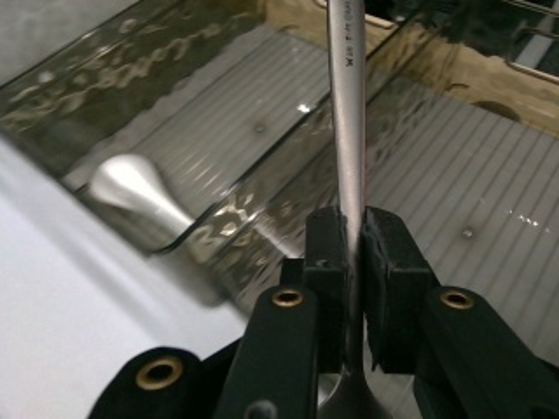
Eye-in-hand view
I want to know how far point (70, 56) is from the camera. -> Close to 26 cm.
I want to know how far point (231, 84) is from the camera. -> Close to 34 cm.
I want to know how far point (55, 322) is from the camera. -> Close to 24 cm.
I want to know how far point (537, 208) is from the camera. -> Close to 23 cm.
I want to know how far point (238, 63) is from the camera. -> Close to 35 cm.
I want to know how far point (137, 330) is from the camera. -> Close to 23 cm.
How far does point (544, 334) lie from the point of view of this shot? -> Its depth is about 19 cm.
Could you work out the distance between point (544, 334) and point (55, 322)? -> About 28 cm, straight-line.
